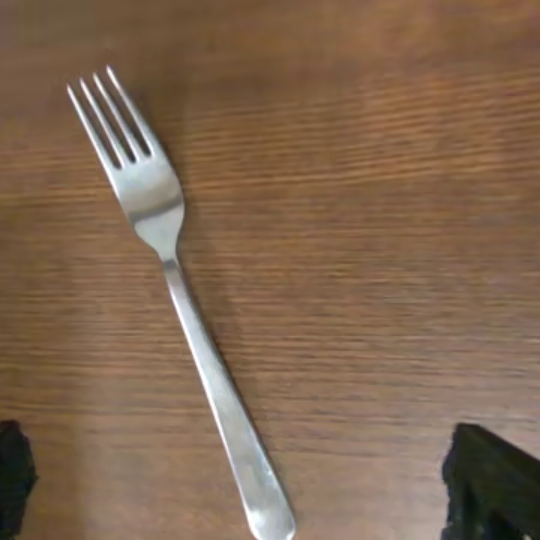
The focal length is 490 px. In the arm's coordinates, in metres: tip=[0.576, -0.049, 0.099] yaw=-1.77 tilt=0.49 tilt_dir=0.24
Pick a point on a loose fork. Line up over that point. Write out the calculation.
Loose fork: at (182, 294)
Where the gripper would land: (292, 361)
Offset right in the image ≈ -0.044 m
Offset up in the image ≈ 0.026 m
Image right, in the arm's axes = (cos(yaw), sin(yaw)) = (cos(-1.77), sin(-1.77)) = (-0.198, -0.980)
Image up, in the arm's axes = (-sin(yaw), cos(yaw)) = (0.980, -0.198)
Move = offset right · image right + offset up · image up = -0.044 · (-0.198, -0.980) + 0.026 · (0.980, -0.198) = (0.034, 0.038) m
New position = tip + move = (0.576, -0.049) + (0.034, 0.038) = (0.610, -0.011) m
Length of the move = √(0.034² + 0.038²) = 0.051 m
Lined up to begin with (within 0.02 m)? 0.051 ≥ 0.02, so no
